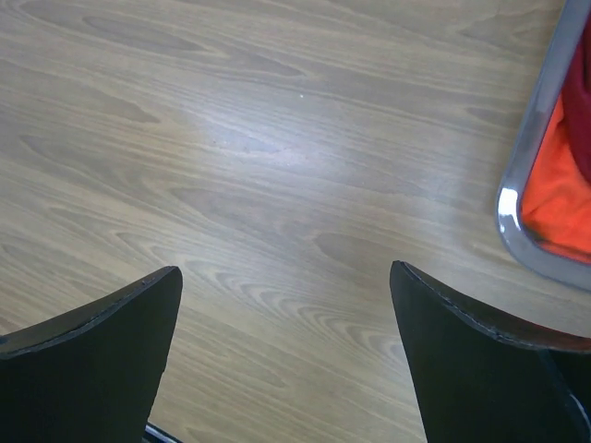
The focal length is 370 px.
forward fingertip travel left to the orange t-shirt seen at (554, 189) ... 9.0 cm.
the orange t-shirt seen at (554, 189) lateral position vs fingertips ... Right: 17.7 cm.
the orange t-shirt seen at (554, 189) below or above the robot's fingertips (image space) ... Above.
